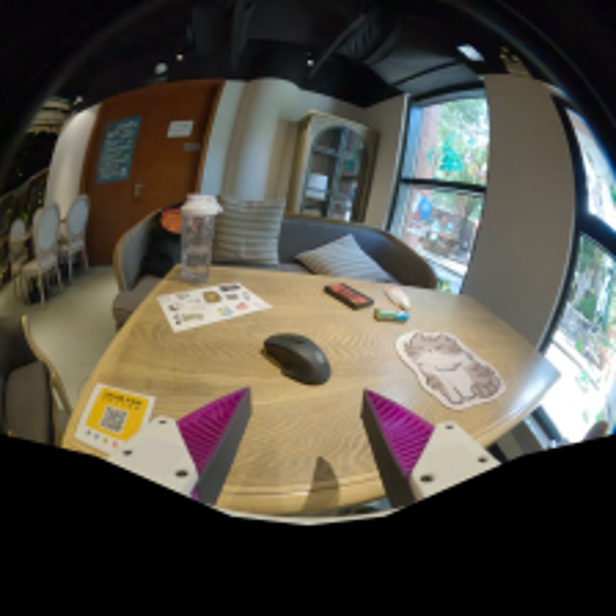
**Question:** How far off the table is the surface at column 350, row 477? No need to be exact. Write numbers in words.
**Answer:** zero inches

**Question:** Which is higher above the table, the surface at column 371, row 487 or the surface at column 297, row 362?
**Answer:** the surface at column 297, row 362

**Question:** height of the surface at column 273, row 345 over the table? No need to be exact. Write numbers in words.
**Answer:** one inch

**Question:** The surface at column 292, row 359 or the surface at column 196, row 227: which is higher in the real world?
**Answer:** the surface at column 196, row 227

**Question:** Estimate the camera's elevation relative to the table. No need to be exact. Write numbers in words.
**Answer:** nine inches

